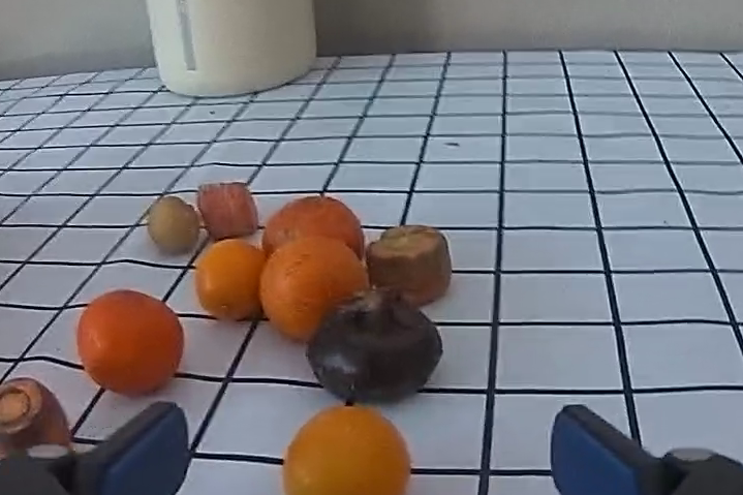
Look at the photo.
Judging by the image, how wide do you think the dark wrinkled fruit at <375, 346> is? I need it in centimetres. 3.9 cm
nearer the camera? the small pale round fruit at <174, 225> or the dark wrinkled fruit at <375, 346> the dark wrinkled fruit
